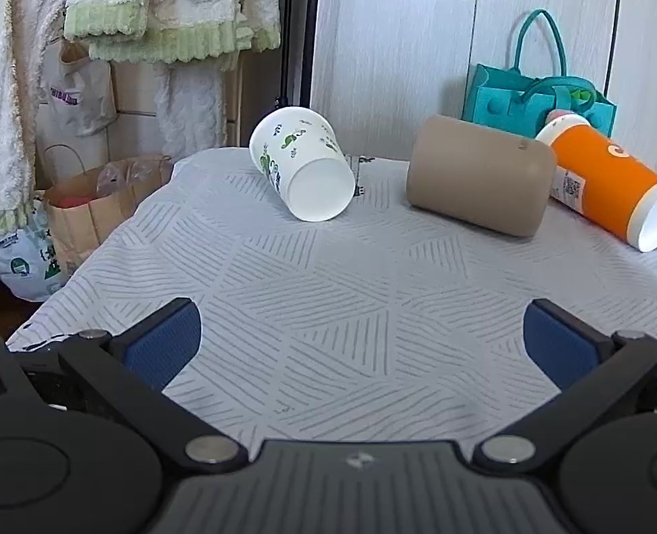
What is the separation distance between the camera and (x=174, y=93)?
1017 mm

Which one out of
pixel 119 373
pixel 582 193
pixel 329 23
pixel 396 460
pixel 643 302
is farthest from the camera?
pixel 329 23

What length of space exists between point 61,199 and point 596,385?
115.5cm

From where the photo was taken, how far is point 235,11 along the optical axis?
2.442ft

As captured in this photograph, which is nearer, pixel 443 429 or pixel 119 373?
pixel 119 373

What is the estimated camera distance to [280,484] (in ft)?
0.193

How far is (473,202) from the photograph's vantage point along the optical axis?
365 mm

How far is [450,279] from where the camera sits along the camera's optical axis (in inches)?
12.48

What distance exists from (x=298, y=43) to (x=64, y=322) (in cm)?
105.1

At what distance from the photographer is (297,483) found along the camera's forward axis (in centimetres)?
5.9

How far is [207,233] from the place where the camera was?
0.342 m

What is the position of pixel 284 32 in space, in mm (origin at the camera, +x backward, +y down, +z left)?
(-1120, -558, 111)

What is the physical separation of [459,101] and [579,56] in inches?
12.39

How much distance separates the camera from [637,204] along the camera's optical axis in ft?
1.147

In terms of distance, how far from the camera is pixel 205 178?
1.371 feet

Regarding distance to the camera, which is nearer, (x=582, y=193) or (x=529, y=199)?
(x=529, y=199)

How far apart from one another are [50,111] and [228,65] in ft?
2.194

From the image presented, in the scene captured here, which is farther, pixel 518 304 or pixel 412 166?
pixel 412 166

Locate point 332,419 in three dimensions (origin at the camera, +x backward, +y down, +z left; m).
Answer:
(-0.204, 0.064, -0.001)

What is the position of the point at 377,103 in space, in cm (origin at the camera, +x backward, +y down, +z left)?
(-106.1, -35.7, -10.7)

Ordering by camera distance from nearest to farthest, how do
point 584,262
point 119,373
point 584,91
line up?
point 119,373 → point 584,262 → point 584,91

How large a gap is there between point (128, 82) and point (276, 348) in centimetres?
118.6

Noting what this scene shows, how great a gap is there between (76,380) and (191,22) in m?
0.744
